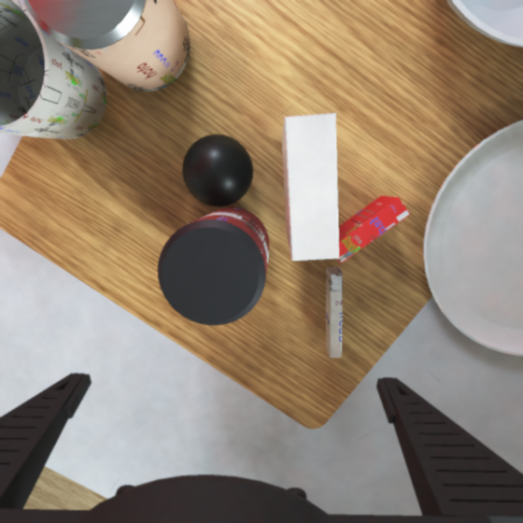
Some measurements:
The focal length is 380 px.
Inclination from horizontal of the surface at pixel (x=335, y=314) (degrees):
1 degree
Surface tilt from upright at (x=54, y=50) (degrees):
1 degree
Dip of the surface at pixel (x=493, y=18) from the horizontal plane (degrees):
47 degrees
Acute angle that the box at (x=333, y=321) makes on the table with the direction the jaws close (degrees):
88 degrees
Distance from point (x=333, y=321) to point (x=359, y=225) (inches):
3.5 inches
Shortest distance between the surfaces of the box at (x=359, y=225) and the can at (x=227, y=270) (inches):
1.8 inches
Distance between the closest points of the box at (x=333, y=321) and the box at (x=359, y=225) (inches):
0.5 inches
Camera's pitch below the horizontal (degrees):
78 degrees
